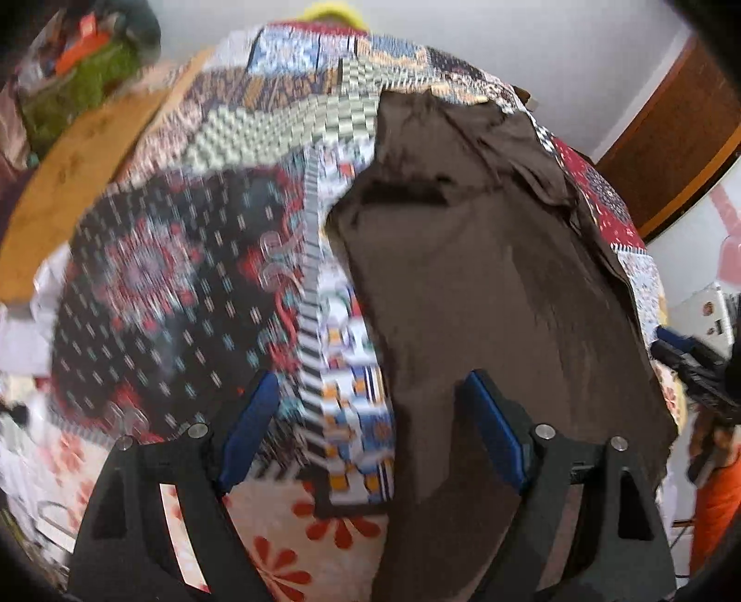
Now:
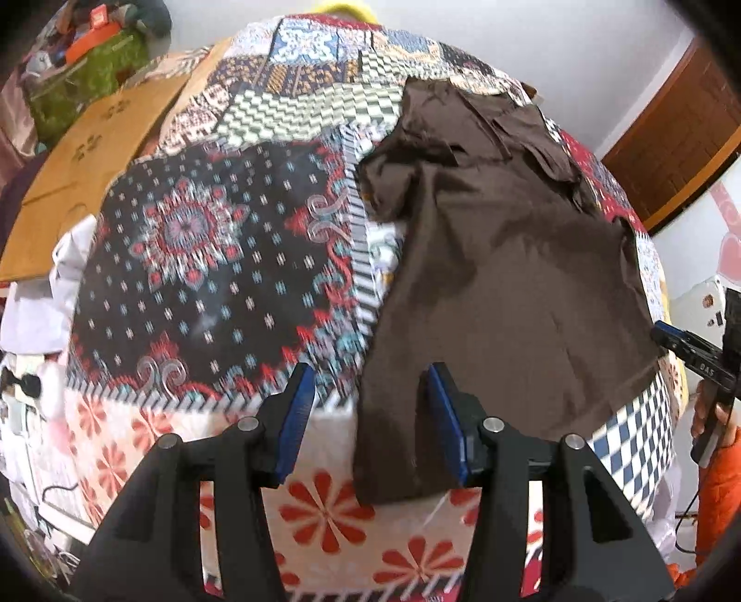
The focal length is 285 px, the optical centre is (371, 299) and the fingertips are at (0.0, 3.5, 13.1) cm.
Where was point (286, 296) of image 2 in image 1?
[233, 352]
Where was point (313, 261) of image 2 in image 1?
[260, 314]
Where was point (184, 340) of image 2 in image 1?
[143, 389]
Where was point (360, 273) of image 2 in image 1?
[305, 332]
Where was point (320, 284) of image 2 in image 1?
[264, 341]
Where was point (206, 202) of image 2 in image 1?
[164, 240]
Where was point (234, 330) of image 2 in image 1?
[186, 384]
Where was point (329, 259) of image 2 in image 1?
[275, 312]
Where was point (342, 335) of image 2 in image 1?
[283, 402]
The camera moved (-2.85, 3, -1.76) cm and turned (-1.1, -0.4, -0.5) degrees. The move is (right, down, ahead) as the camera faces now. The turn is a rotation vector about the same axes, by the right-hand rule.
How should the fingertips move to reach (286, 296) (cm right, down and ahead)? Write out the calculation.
Same point in image 1: (233, 352)
Lens distortion: too large to triangulate
Depth: about 17.2 cm
Right of the camera: about -5.3 cm
Down from the camera: about -0.2 cm
Offset = (right, down, depth) - fingertips = (-5.3, -0.2, 17.2) - (0.0, 3.5, 13.1) = (-5.3, -3.7, 4.1) cm
Would the fingertips close on that exact spot? no
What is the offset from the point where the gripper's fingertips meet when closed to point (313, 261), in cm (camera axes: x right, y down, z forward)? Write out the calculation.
Same point in image 1: (260, 314)
Lens distortion: too large to triangulate
Depth: about 18.3 cm
Right of the camera = (x - centre x) * depth / focal length = (313 - 371) * 18.3 / 285 = -3.7 cm
Down from the camera = (y - centre y) * depth / focal length = (261 - 299) * 18.3 / 285 = -2.4 cm
Offset = (right, down, depth) - fingertips = (-3.7, -2.4, 18.3) - (0.0, 3.5, 13.1) = (-3.7, -5.9, 5.2) cm
Would the fingertips close on that exact spot? no
